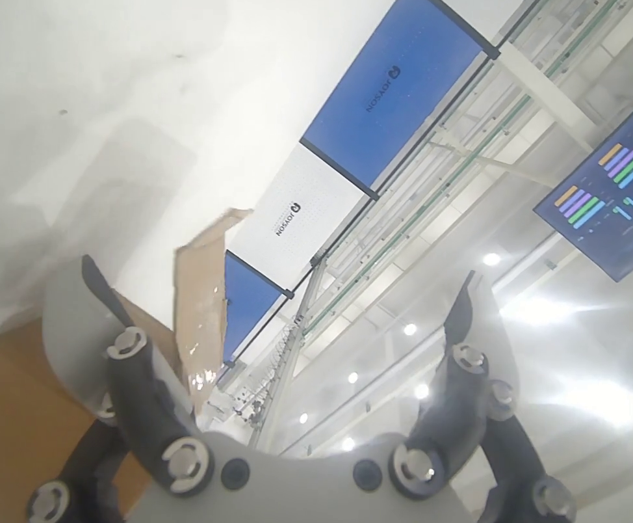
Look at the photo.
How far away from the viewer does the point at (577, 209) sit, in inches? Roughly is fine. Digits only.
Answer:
112
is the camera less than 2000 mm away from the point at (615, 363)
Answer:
No.
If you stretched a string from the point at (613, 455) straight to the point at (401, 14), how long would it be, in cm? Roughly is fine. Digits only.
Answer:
541
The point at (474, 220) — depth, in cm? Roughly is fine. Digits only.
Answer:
510
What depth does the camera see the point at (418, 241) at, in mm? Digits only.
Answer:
5649
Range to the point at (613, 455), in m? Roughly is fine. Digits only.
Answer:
3.62
